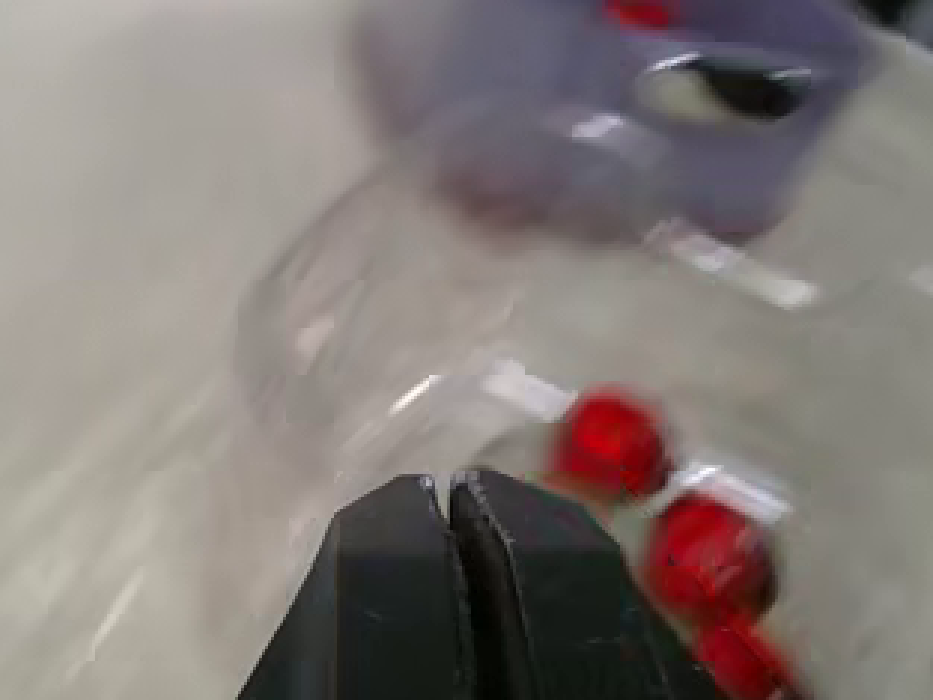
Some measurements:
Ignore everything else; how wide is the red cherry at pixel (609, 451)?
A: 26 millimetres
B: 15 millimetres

A

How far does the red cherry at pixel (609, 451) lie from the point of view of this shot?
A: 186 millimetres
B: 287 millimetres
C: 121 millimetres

B

